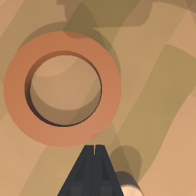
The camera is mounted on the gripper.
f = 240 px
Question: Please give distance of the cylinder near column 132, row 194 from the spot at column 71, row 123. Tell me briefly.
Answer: Best guess: 97 mm.

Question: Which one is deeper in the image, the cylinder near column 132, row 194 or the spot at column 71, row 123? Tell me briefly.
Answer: The spot at column 71, row 123.

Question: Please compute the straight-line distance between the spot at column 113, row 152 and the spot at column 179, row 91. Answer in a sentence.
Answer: That's roughly 101 mm.

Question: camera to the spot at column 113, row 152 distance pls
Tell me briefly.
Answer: 267 mm from the camera.

